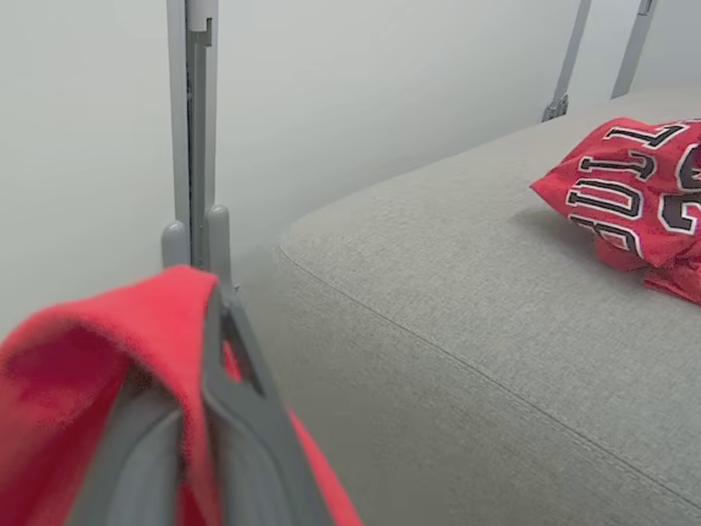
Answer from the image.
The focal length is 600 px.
Let me know the depth of the red jersey at [667, 204].
(A) 49 centimetres
(B) 96 centimetres
(C) 25 centimetres

A

Let me know the depth of the light-grey seat at [592, 394].
(A) 76 centimetres
(B) 42 centimetres
(C) 136 centimetres
(D) 24 centimetres

B

Let me know the depth of pixel [184, 6].
(A) 67 centimetres
(B) 34 centimetres

A

Let me know the depth of pixel [653, 135].
(A) 27 centimetres
(B) 49 centimetres

B

Let me know the depth of pixel [571, 99].
(A) 149 centimetres
(B) 77 centimetres

A

Let me know the depth of pixel [125, 15].
(A) 61 centimetres
(B) 35 centimetres

A

